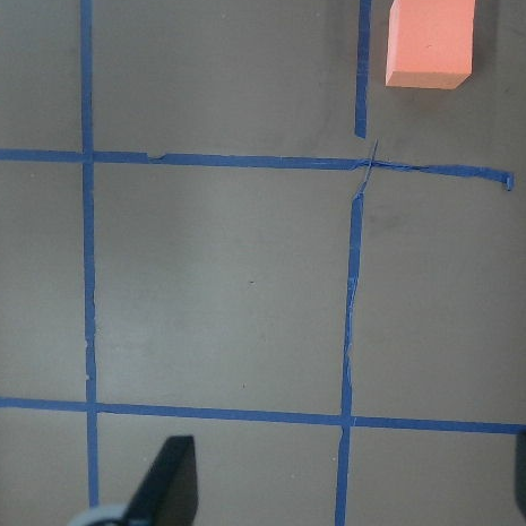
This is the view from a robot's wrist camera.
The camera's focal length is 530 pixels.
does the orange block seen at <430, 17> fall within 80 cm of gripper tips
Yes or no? Yes
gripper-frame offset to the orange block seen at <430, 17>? Right 7.4 cm, up 20.7 cm and forward 25.5 cm
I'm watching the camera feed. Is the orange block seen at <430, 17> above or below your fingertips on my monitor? Above
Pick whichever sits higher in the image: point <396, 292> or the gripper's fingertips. Point <396, 292>
